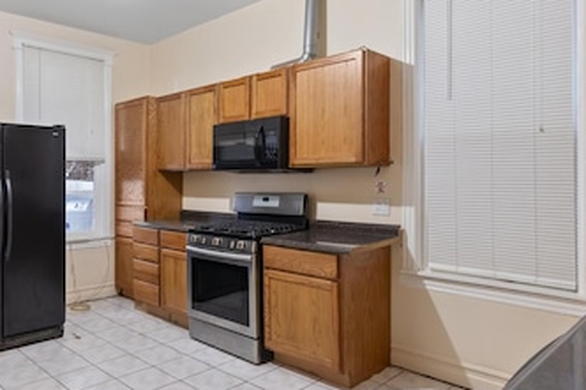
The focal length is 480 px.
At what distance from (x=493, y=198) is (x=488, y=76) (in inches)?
29.1

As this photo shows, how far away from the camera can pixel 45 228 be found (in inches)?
141

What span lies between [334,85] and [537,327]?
1.87 m

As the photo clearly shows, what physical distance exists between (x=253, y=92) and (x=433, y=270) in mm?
1887

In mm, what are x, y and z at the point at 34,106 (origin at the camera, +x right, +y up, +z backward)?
(-2524, 858, -4293)

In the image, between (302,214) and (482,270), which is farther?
(302,214)

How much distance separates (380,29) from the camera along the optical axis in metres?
3.53

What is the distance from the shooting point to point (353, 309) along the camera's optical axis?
3.12m

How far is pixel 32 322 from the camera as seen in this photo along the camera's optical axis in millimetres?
3512

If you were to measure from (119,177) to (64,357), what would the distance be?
7.16 feet

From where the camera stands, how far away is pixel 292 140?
12.0ft

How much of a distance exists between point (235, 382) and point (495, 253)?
178 cm

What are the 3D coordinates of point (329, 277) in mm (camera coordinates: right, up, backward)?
(191, -506, -3070)

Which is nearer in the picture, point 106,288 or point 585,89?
point 585,89

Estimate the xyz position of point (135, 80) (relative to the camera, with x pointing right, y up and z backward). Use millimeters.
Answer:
(-1838, 1324, -5271)

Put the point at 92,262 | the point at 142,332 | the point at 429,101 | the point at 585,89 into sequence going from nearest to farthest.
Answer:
the point at 585,89, the point at 429,101, the point at 142,332, the point at 92,262

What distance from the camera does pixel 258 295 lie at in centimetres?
342

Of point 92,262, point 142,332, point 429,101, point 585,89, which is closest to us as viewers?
point 585,89

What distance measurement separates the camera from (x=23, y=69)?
4196mm

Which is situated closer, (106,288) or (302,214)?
(302,214)

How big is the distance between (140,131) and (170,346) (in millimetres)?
2198

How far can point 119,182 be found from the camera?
500cm

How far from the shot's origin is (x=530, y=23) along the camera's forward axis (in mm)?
3018
